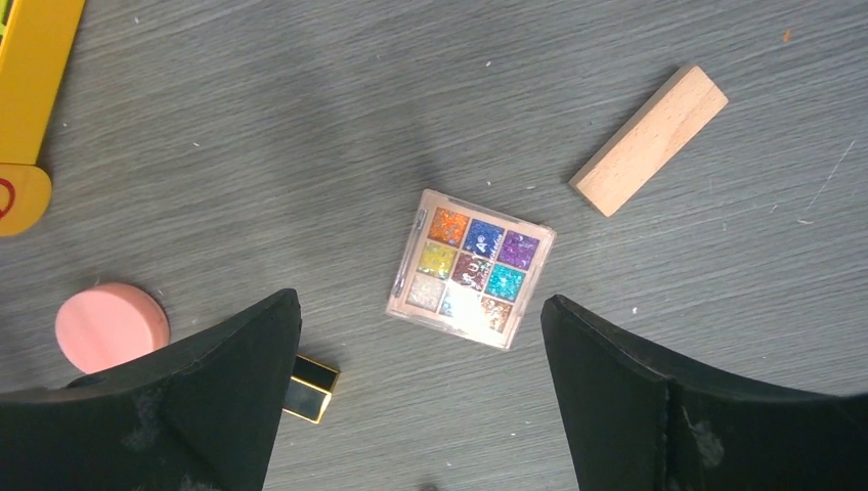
If the plain wooden block at (682,106) were slid to the eyeshadow palette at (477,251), which way would it move in the image, down or up? Down
Horizontally, is the gripper to the left or right of the plain wooden block at (682,106) in the frame? Left
with the pink compact as reference, is the plain wooden block at (682,106) up or down in the image Up
Imagine someone sliding the pink compact over to the plain wooden block at (682,106). Right or left, in the image? Right
The eyeshadow palette is fixed in place; which horizontal direction should the pink compact be shifted to reach it? Right
